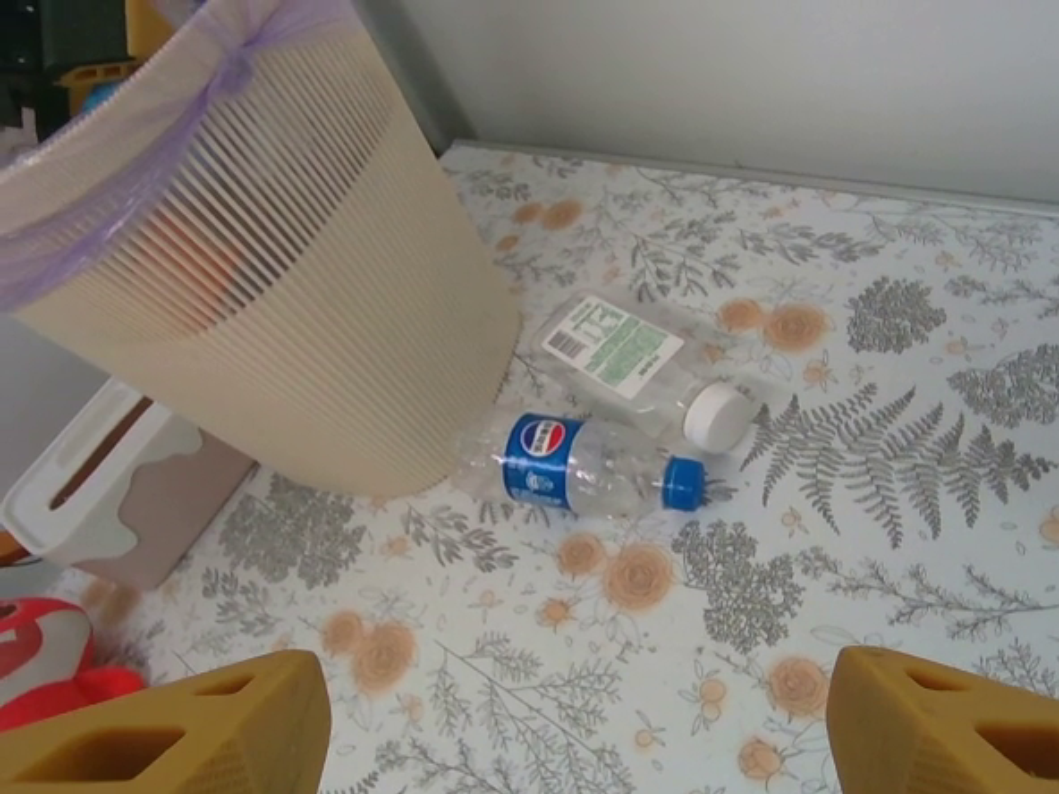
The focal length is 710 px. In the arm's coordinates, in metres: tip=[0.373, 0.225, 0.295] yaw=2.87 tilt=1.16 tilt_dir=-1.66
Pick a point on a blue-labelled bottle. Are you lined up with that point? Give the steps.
Blue-labelled bottle: at (582, 469)
Spot straight below the gripper: below the image
Gap right in the image ≈ -0.086 m
Gap up in the image ≈ 0.198 m
Image right, in the arm's axes = (cos(yaw), sin(yaw)) = (cos(2.87), sin(2.87)) = (-0.963, 0.268)
Image up, in the arm's axes = (-sin(yaw), cos(yaw)) = (-0.268, -0.963)
Move = gap right × image right + gap up × image up = -0.086 × (-0.963, 0.268) + 0.198 × (-0.268, -0.963) = (0.030, -0.214) m
New position = tip + move = (0.373, 0.225) + (0.030, -0.214) = (0.403, 0.011) m
Distance to move = √(0.030² + (-0.214)²) = 0.216 m
Lined up (within 0.02 m)? 0.216 ≥ 0.02, so no
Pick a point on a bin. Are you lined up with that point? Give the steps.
Bin: at (271, 304)
Spot straight below the gripper: below the image
Gap right in the image ≈ -0.205 m
Gap up in the image ≈ 0.246 m
Image right, in the arm's axes = (cos(yaw), sin(yaw)) = (cos(2.87), sin(2.87)) = (-0.963, 0.268)
Image up, in the arm's axes = (-sin(yaw), cos(yaw)) = (-0.268, -0.963)
Move = gap right × image right + gap up × image up = -0.205 × (-0.963, 0.268) + 0.246 × (-0.268, -0.963) = (0.131, -0.292) m
New position = tip + move = (0.373, 0.225) + (0.131, -0.292) = (0.504, -0.067) m
Distance to move = √(0.131² + (-0.292)²) = 0.320 m
Lined up (within 0.02 m)? 0.320 ≥ 0.02, so no
